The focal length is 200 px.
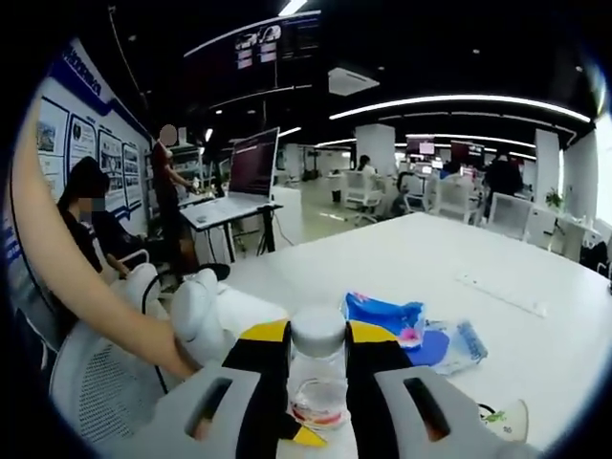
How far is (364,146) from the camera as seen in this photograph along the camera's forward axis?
16.618ft

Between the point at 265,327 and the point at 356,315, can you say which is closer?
the point at 265,327

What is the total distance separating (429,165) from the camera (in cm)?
305.7

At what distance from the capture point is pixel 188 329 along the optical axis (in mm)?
82

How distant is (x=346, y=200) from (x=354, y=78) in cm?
223.7

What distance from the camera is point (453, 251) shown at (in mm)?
559

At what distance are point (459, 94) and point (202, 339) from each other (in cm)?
447.4

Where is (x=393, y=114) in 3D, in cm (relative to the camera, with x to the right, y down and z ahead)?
(219.4, -333.2, 463.1)

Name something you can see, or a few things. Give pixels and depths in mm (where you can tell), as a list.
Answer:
- white cap (317, 331): 97 mm
- paper cup (505, 418)
- tissue pack (386, 316): 280 mm

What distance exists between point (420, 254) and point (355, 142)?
213.07 inches

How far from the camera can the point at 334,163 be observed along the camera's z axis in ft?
17.45

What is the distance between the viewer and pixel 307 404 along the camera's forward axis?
0.594 ft

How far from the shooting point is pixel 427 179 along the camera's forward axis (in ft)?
9.45

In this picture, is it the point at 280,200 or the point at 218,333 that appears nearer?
the point at 218,333

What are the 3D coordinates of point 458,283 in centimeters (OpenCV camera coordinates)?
(35.1, 12.3, 39.3)

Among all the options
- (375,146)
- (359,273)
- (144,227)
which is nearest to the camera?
(359,273)

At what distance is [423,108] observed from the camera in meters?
3.98

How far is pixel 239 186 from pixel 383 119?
5.71 meters
